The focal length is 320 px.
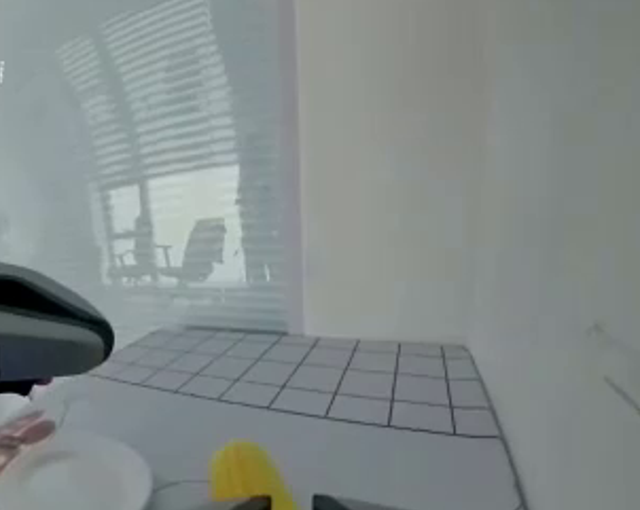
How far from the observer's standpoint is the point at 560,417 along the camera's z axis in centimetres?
17.6

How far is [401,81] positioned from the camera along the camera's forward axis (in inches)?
18.41

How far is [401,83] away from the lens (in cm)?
46.8

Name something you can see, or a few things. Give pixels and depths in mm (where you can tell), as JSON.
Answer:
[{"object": "corn cob", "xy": [246, 472]}, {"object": "plate", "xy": [73, 489], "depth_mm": 173}]

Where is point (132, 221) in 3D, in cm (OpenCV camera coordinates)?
(-38.7, -8.6, 61.8)

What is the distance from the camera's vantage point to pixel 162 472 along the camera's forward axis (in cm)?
21.5

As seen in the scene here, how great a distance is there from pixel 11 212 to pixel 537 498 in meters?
1.215

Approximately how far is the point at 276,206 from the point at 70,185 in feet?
1.701

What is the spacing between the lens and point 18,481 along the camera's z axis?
0.540ft

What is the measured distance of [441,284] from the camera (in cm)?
48.4

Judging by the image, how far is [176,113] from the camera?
1.853ft

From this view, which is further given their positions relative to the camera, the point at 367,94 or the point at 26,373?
the point at 367,94

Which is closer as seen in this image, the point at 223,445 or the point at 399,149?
the point at 223,445

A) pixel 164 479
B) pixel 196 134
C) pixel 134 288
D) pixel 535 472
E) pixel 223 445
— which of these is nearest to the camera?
pixel 535 472

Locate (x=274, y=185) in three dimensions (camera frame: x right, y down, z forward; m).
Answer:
(-0.075, -0.119, 0.546)

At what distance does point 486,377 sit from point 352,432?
19.6 centimetres

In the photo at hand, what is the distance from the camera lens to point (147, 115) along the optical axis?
57.8 centimetres

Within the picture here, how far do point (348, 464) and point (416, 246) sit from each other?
1.117 feet
